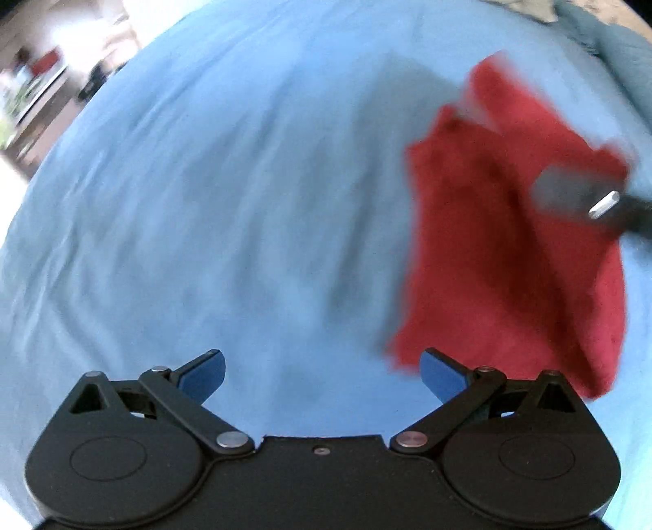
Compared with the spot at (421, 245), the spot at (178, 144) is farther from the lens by 0.040 m.
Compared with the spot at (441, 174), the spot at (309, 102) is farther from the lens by 0.042 m.
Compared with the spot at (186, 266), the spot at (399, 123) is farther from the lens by 0.053 m.
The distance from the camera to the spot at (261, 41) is 0.327 m.
